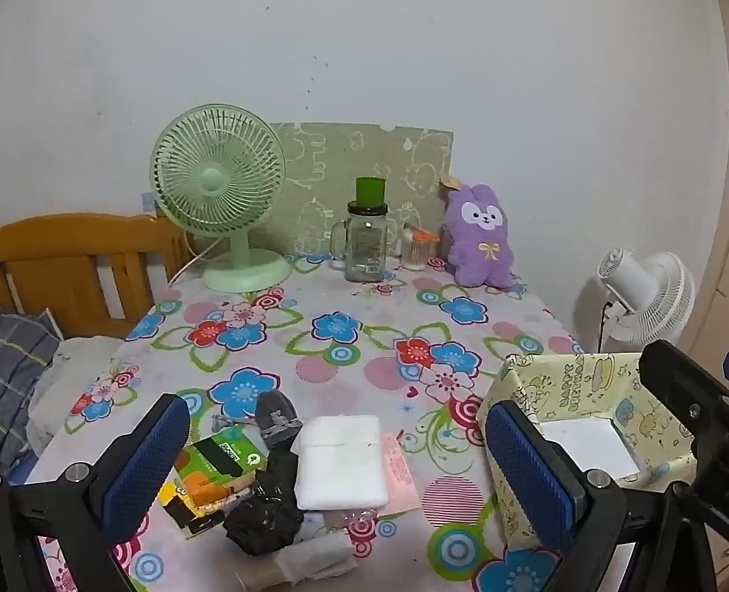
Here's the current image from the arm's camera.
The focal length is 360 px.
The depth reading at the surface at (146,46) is 20 in.
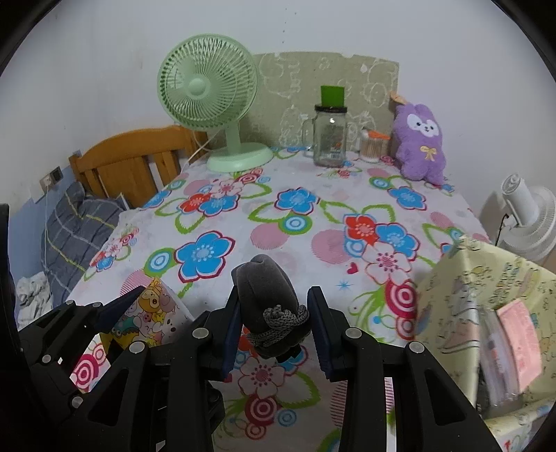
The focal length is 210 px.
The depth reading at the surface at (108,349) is 4 in.
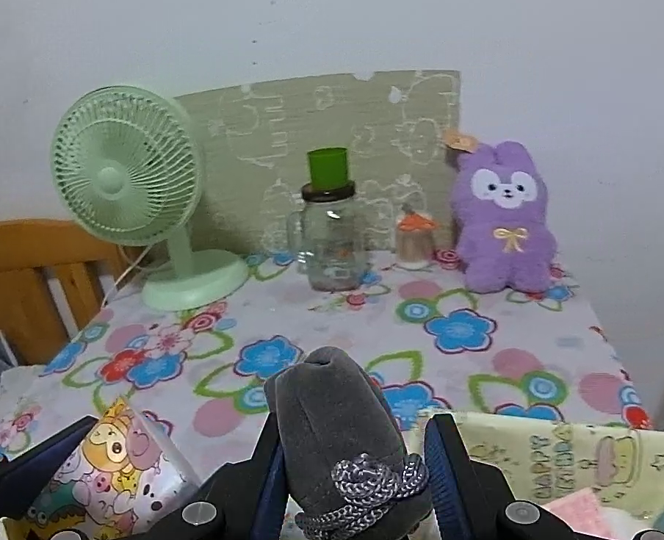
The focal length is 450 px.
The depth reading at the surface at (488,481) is 3 in.
